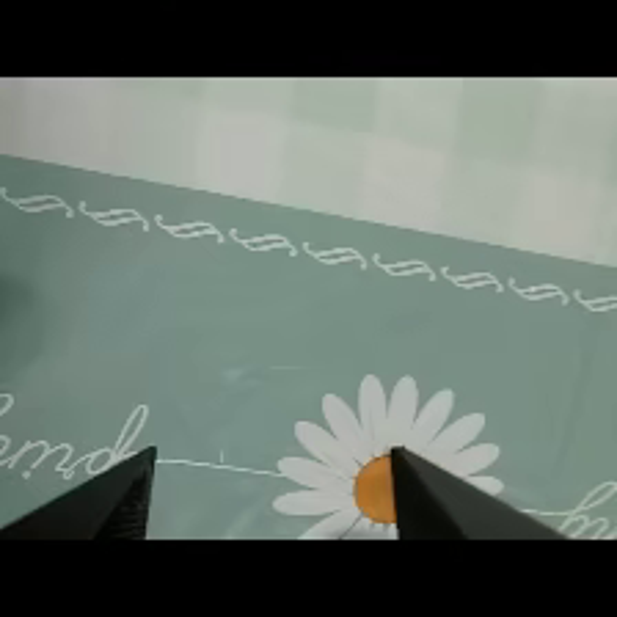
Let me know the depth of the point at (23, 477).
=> About 31.8 centimeters.
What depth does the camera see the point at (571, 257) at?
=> About 32.1 centimeters.
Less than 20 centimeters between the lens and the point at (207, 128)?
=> No.
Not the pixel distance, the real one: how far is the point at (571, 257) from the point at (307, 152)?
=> About 14.5 centimeters.
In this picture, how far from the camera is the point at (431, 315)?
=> About 32.0 centimeters.
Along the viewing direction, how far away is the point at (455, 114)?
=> About 30.5 centimeters.
